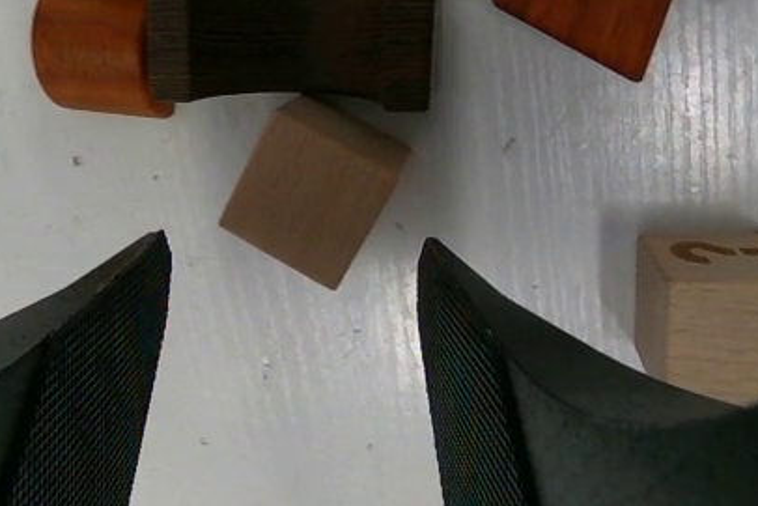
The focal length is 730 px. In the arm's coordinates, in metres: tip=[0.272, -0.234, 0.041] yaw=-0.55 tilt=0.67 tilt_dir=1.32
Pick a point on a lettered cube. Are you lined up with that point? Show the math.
Lettered cube: at (729, 309)
Going straight down, the gripper lands at: (300, 239)
Offset right in the picture ≈ 0.086 m
Offset up in the picture ≈ -0.007 m
Picture right, in the arm's axes = (cos(yaw), sin(yaw)) = (cos(-0.55), sin(-0.55)) = (0.853, -0.523)
Picture up, in the arm's axes = (-sin(yaw), cos(yaw)) = (0.523, 0.853)
Move = offset right × picture right + offset up × picture up = 0.086 × (0.853, -0.523) + (-0.007) × (0.523, 0.853) = (0.070, -0.051) m
Goal = tip + move = (0.272, -0.234) + (0.070, -0.051) = (0.342, -0.285) m
Distance to move = √(0.070² + (-0.051)²) = 0.087 m
Lined up (within 0.02 m)? 0.087 ≥ 0.02, so no
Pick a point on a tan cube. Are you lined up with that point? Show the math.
Tan cube: at (314, 189)
Going straight down, the gripper lands at: (300, 239)
Offset right in the picture ≈ 0.003 m
Offset up in the picture ≈ 0.011 m
Picture right, in the arm's axes = (cos(yaw), sin(yaw)) = (cos(-0.55), sin(-0.55)) = (0.853, -0.523)
Picture up, in the arm's axes = (-sin(yaw), cos(yaw)) = (0.523, 0.853)
Move = offset right × picture right + offset up × picture up = 0.003 × (0.853, -0.523) + 0.011 × (0.523, 0.853) = (0.008, 0.008) m
Goal = tip + move = (0.272, -0.234) + (0.008, 0.008) = (0.280, -0.226) m
Distance to move = √(0.008² + 0.008²) = 0.011 m
Lined up (within 0.02 m)? 0.011 < 0.02, so yes
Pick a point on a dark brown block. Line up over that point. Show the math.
Dark brown block: at (290, 32)
Going straight down, the gripper lands at: (300, 239)
Offset right in the picture ≈ -0.007 m
Offset up in the picture ≈ 0.042 m
Picture right, in the arm's axes = (cos(yaw), sin(yaw)) = (cos(-0.55), sin(-0.55)) = (0.853, -0.523)
Picture up, in the arm's axes = (-sin(yaw), cos(yaw)) = (0.523, 0.853)
Move = offset right × picture right + offset up × picture up = -0.007 × (0.853, -0.523) + 0.042 × (0.523, 0.853) = (0.016, 0.039) m
Goal = tip + move = (0.272, -0.234) + (0.016, 0.039) = (0.288, -0.195) m
Distance to move = √(0.016² + 0.039²) = 0.042 m
Lined up already (within 0.02 m)? 0.042 ≥ 0.02, so no
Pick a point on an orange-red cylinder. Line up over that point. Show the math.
Orange-red cylinder: at (92, 43)
Going straight down, the gripper lands at: (300, 239)
Offset right in the picture ≈ -0.052 m
Offset up in the picture ≈ 0.039 m
Picture right, in the arm's axes = (cos(yaw), sin(yaw)) = (cos(-0.55), sin(-0.55)) = (0.853, -0.523)
Picture up, in the arm's axes = (-sin(yaw), cos(yaw)) = (0.523, 0.853)
Move = offset right × picture right + offset up × picture up = -0.052 × (0.853, -0.523) + 0.039 × (0.523, 0.853) = (-0.024, 0.060) m
Goal = tip + move = (0.272, -0.234) + (-0.024, 0.060) = (0.248, -0.174) m
Distance to move = √((-0.024)² + 0.060²) = 0.065 m
Lined up already (within 0.02 m)? 0.065 ≥ 0.02, so no
